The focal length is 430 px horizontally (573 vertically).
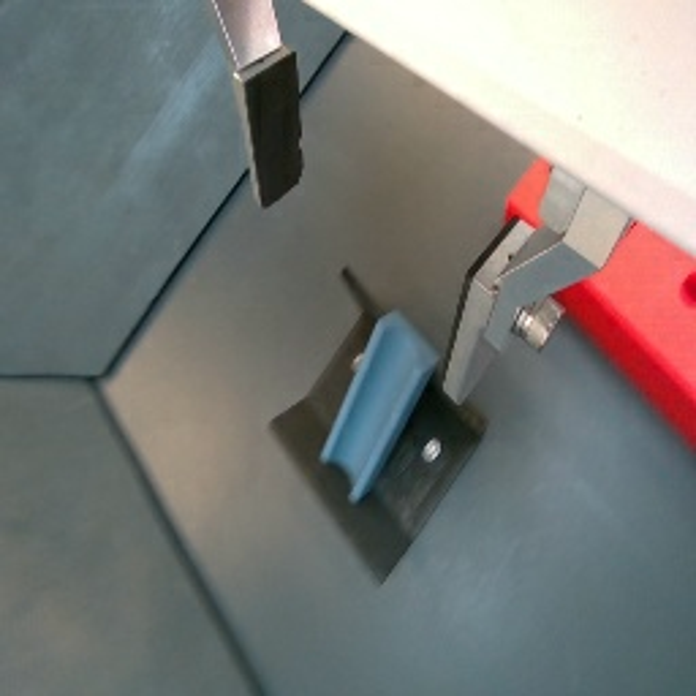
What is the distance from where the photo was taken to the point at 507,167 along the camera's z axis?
0.347m

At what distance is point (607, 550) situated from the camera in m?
0.281

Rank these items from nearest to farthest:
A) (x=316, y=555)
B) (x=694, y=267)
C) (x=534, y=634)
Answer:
(x=694, y=267)
(x=534, y=634)
(x=316, y=555)

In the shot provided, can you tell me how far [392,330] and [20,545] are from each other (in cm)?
31.3

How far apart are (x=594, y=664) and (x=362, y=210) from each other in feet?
0.995

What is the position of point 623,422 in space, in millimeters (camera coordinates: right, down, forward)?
(197, 39, 291)

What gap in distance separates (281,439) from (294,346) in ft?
0.241

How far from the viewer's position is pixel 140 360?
0.414 m

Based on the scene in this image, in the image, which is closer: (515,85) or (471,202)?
(515,85)

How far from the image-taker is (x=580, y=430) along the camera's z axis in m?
0.298

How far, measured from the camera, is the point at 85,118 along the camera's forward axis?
368 millimetres

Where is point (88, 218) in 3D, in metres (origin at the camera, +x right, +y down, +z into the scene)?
(-0.231, -0.089, 0.385)

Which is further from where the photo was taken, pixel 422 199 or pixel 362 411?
pixel 422 199

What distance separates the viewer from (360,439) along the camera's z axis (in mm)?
308

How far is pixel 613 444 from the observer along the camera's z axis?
291mm

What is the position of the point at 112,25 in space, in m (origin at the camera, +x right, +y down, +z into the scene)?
(-0.195, -0.207, 0.360)

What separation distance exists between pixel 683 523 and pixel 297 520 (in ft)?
0.876

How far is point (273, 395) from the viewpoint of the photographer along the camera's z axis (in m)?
0.369

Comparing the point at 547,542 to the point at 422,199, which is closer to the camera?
the point at 547,542

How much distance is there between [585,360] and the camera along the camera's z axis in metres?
0.305

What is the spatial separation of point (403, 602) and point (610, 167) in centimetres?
29.2

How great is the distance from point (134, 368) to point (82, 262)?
0.087 metres

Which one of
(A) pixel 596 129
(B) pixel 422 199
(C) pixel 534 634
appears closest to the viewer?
(A) pixel 596 129
